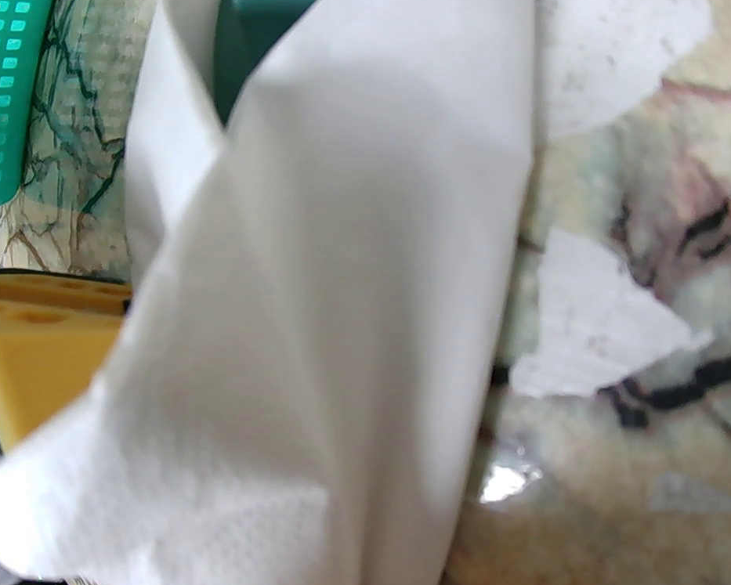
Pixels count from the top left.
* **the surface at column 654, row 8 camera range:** 0.048 m
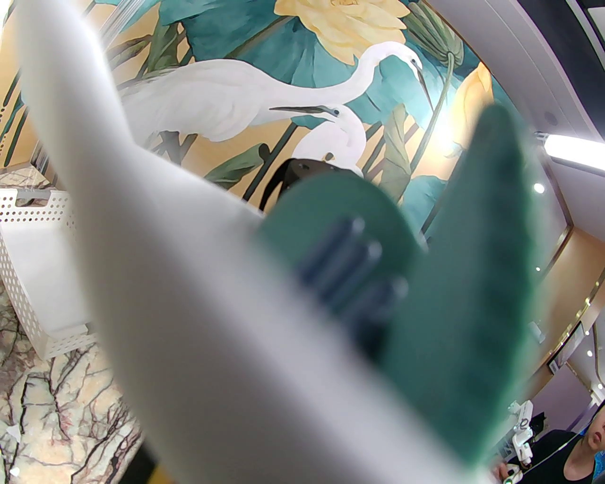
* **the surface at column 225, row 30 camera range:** 0.582 m
